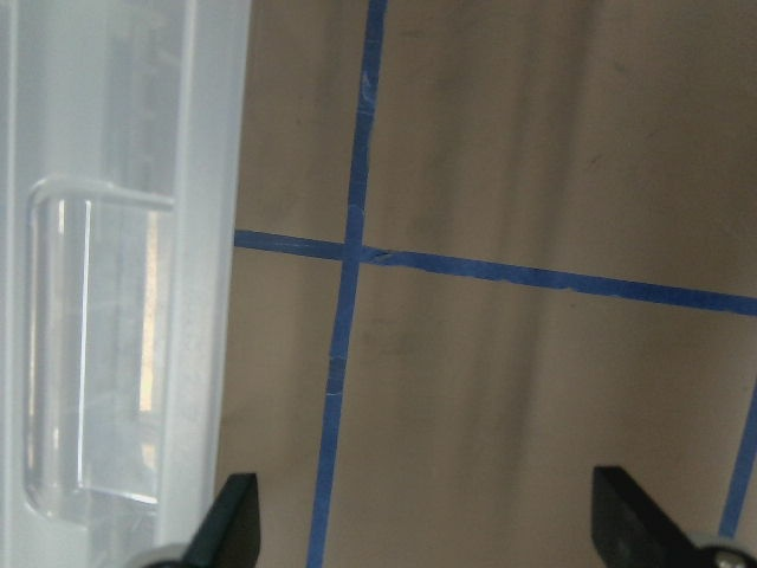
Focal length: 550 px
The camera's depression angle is 80 deg.
